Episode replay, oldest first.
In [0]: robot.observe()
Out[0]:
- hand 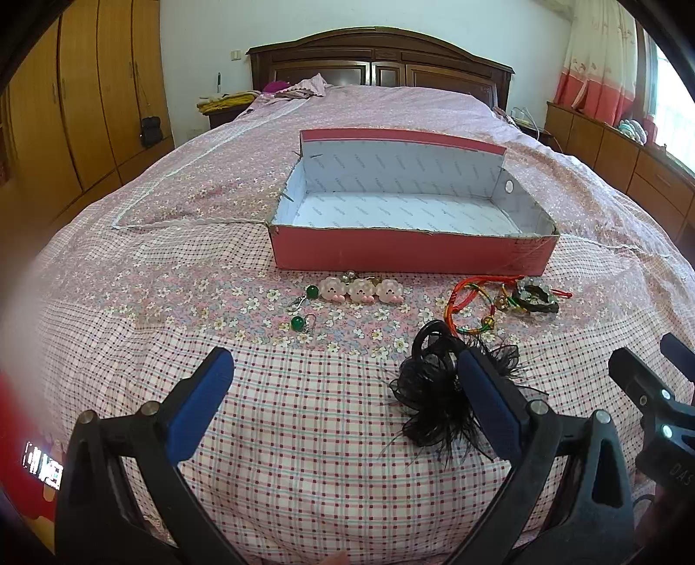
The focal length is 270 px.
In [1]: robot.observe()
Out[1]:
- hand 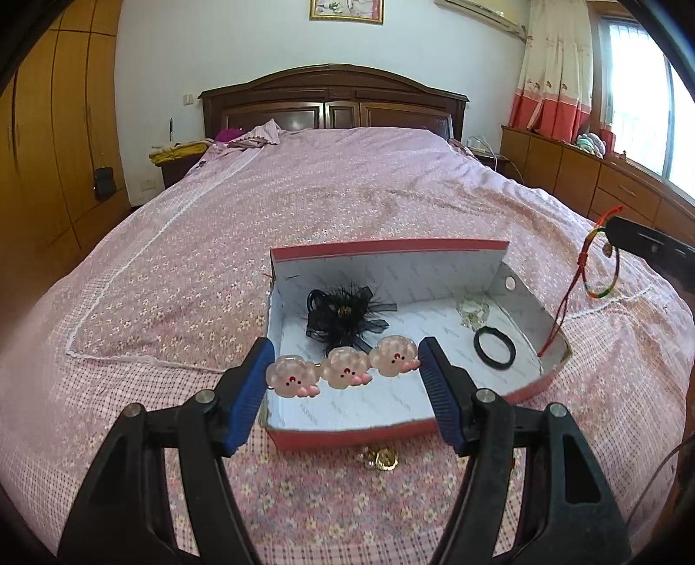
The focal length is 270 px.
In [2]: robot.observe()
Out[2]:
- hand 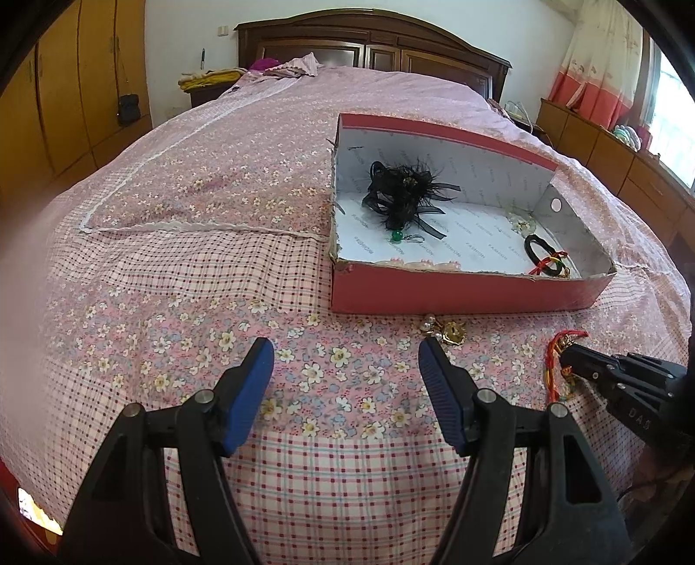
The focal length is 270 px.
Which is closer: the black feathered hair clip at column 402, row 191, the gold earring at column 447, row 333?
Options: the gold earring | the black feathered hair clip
the gold earring
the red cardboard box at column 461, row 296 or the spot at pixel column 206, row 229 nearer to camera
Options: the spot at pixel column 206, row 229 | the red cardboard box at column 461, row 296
the red cardboard box at column 461, row 296
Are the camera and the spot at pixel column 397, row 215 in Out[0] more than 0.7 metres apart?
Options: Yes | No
No
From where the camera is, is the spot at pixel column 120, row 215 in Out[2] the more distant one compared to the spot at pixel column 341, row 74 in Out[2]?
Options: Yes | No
No
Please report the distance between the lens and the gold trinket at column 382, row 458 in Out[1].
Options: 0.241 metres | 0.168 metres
0.168 metres
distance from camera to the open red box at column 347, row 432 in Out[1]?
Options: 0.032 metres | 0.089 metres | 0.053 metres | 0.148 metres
0.148 metres
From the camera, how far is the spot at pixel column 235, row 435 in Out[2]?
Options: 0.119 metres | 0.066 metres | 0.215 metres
0.066 metres
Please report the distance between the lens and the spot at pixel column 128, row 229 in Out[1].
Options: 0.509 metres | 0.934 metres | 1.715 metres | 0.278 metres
0.509 metres
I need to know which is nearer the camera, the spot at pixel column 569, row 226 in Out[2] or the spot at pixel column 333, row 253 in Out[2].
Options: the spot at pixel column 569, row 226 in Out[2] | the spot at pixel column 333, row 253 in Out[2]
the spot at pixel column 333, row 253 in Out[2]
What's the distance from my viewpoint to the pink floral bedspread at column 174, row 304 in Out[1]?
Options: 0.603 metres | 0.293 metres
0.293 metres
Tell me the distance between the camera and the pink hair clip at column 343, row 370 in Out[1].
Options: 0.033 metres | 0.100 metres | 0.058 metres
0.100 metres
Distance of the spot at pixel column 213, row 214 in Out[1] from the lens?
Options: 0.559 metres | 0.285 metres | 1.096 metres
0.559 metres
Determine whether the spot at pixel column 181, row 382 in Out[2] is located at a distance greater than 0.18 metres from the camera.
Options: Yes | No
No
